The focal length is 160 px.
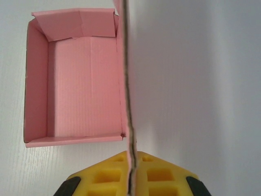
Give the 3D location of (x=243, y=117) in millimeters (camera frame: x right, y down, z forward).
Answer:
(160, 28, 224)

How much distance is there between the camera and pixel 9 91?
21.1cm

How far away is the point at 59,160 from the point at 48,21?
0.175 meters

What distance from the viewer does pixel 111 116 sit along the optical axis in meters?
0.211

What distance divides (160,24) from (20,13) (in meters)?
0.202

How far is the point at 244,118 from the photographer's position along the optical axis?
224mm

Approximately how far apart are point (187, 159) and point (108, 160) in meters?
0.168

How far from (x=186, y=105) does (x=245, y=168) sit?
4.61 inches

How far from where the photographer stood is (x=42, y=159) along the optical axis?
20.3cm

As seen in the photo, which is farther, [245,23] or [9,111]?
[245,23]

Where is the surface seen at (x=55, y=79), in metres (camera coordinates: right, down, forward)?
(-0.104, -0.025, 0.217)

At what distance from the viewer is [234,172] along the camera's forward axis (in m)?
0.214

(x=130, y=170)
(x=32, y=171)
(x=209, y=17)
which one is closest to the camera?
(x=130, y=170)

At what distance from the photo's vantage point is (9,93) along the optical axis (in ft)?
0.691

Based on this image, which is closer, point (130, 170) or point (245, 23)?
point (130, 170)

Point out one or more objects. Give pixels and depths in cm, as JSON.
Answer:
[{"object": "open tray", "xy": [77, 81], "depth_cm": 21.8}]

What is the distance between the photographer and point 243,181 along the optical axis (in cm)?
21.3

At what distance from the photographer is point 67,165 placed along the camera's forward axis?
203mm
